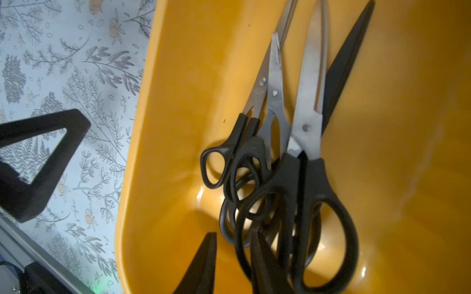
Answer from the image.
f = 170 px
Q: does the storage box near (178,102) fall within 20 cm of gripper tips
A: yes
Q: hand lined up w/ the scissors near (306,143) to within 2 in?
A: no
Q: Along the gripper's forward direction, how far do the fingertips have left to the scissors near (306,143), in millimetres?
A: 25
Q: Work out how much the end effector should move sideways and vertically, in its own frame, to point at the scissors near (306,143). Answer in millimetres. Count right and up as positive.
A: 42, 46
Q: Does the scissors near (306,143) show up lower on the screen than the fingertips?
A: no
